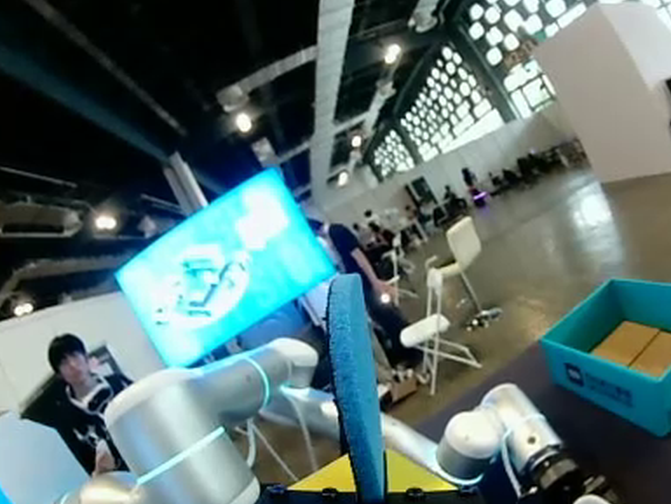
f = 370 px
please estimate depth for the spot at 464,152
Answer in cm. ~703.6 centimeters
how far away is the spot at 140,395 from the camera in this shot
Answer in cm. ~32.0 centimeters
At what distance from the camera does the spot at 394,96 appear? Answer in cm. ~739.7 centimeters
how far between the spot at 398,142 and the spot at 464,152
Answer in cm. ~137.4 centimeters
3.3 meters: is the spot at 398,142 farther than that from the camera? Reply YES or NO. YES
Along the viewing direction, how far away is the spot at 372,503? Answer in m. ~0.076 meters
